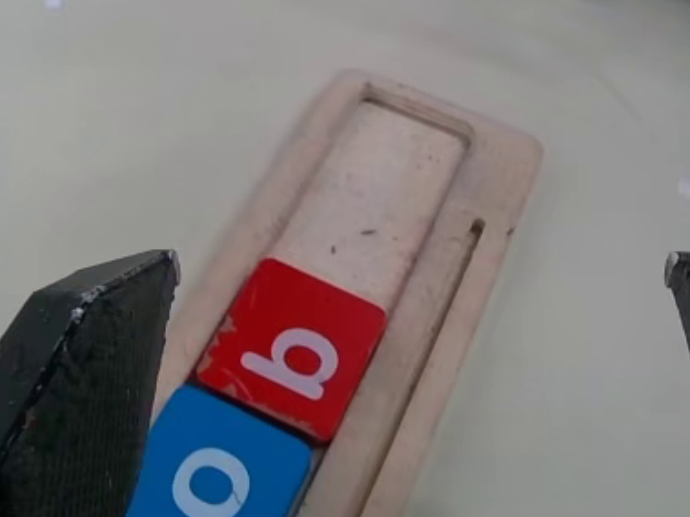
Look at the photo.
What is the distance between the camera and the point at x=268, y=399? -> 0.140 meters
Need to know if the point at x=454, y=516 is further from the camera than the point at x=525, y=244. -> nope
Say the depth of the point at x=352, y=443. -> 0.140 meters
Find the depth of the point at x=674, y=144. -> 0.187 meters
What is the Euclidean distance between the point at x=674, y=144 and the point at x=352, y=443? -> 0.118 meters
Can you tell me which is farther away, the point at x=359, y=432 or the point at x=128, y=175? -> the point at x=128, y=175
